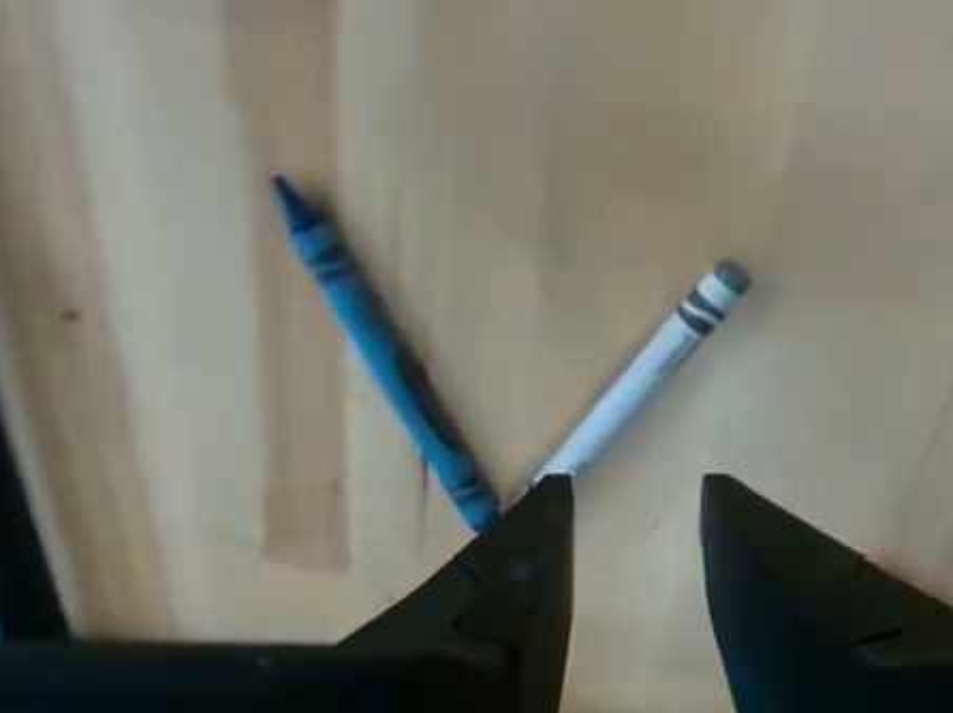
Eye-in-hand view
> From the blue crayon at pixel x=379, y=353, is the gripper toward the right or left edge of the image?
Right.
> Relative position in the image: is the white crayon at pixel x=642, y=378 right or left of the blue crayon at pixel x=379, y=353?
Right.
> So if the arm pushes the gripper 1.2 inches forward, do the fingertips end up past the white crayon at pixel x=642, y=378 or not? Answer yes or no.
No.
